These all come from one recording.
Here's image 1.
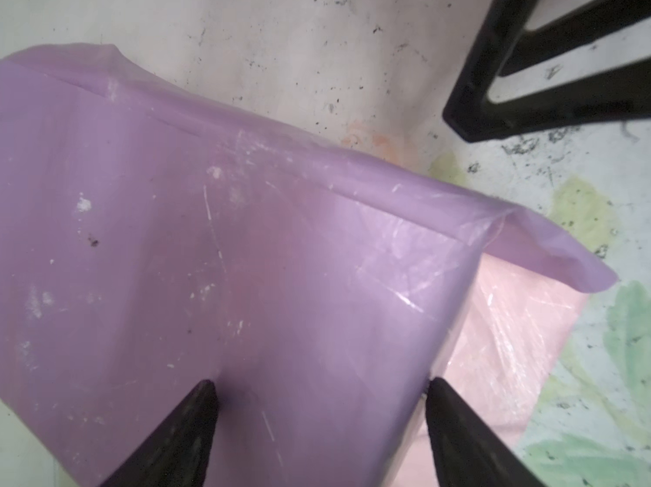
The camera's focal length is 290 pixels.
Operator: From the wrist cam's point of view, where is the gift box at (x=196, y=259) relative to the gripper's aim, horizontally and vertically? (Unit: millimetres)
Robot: left 43 millimeters and up 34 millimeters
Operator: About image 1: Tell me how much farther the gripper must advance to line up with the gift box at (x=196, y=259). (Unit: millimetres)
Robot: 25 millimeters
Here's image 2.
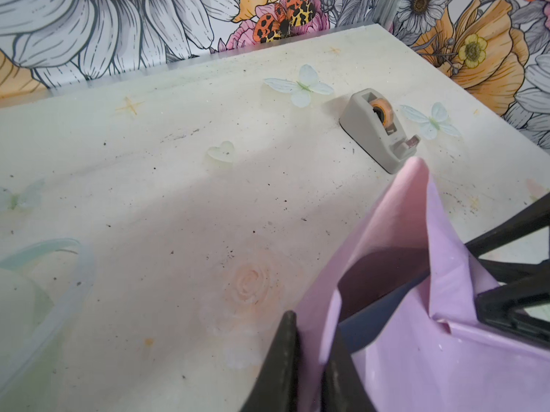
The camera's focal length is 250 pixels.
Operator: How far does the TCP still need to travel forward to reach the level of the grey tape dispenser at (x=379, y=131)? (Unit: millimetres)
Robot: 277 millimeters
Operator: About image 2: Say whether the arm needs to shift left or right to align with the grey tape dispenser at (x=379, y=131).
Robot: right
